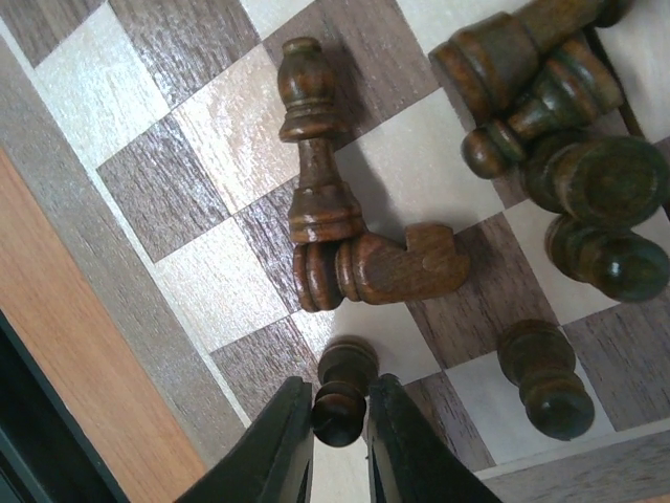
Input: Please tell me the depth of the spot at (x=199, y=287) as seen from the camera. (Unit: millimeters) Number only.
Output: 116
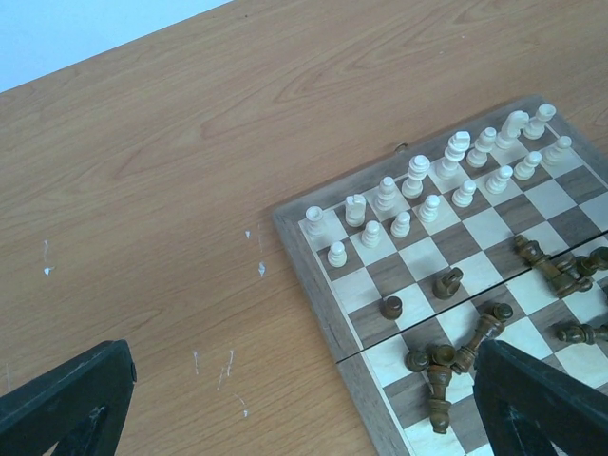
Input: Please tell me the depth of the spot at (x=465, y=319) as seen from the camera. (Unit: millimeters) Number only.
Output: 282
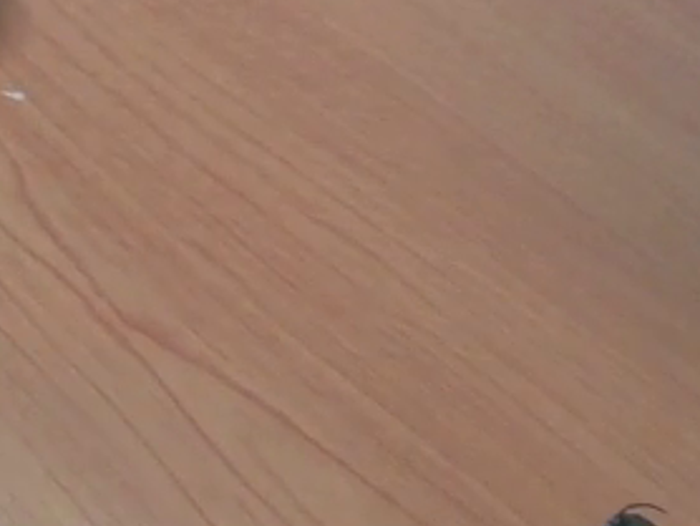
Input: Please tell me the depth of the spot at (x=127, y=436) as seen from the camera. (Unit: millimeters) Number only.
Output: 249
